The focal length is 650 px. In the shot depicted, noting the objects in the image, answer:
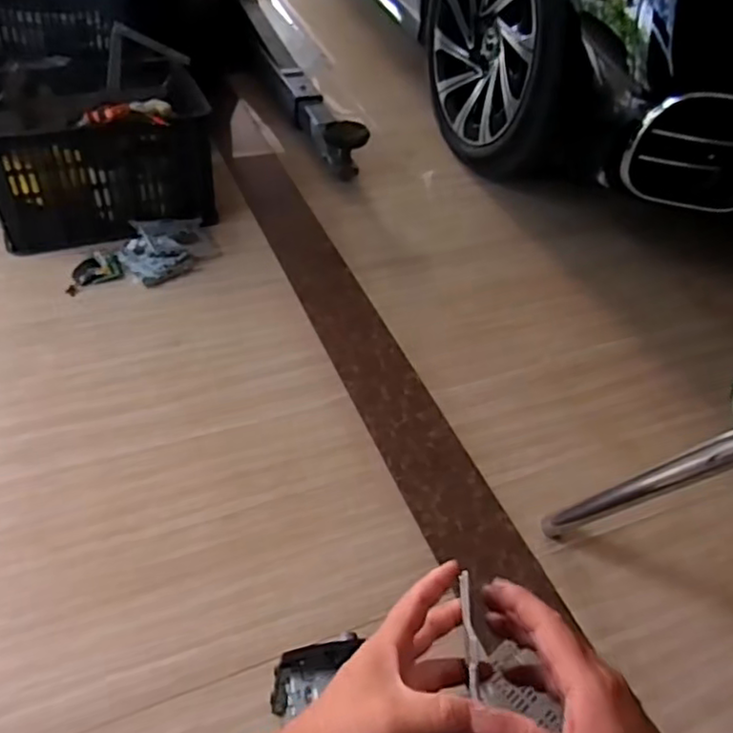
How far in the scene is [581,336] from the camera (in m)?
1.41

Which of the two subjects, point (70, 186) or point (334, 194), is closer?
point (70, 186)

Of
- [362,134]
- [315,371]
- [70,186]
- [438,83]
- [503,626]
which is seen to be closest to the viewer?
[503,626]

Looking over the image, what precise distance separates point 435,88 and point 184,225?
0.96m

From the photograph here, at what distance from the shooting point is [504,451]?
47.50 inches

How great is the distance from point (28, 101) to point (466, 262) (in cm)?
102.3

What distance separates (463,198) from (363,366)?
107.1 centimetres

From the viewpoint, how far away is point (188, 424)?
1.16m

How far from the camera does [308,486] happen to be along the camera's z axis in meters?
1.11

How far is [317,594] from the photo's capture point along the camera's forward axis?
0.98 metres

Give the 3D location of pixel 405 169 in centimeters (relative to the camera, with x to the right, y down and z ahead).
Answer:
(13.9, -70.7, 231.5)

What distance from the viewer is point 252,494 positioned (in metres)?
1.09

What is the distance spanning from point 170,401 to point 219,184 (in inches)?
33.27

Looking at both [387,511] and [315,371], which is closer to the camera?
[387,511]

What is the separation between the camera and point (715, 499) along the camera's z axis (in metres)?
1.21

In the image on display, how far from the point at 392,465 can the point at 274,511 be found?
0.22m

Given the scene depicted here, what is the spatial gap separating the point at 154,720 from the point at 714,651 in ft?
2.62

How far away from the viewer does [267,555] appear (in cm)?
102.2

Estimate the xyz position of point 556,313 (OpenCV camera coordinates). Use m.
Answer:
(0.431, -0.120, 1.461)

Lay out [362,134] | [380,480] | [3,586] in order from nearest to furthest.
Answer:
[3,586] < [380,480] < [362,134]

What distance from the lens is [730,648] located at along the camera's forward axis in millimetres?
968

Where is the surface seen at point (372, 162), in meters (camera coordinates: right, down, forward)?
(0.024, -0.791, 2.508)

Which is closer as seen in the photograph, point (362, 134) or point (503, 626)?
point (503, 626)
